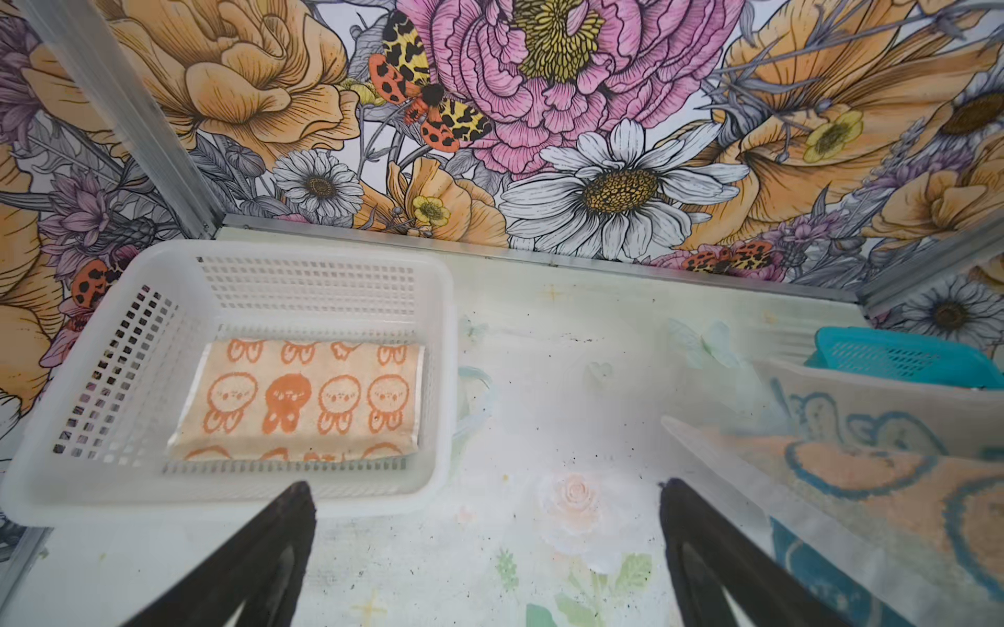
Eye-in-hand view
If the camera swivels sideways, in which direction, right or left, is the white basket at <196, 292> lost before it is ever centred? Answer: Right.
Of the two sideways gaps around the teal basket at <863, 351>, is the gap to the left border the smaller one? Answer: No.
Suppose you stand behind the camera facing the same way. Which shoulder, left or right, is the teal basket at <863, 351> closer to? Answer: Right.
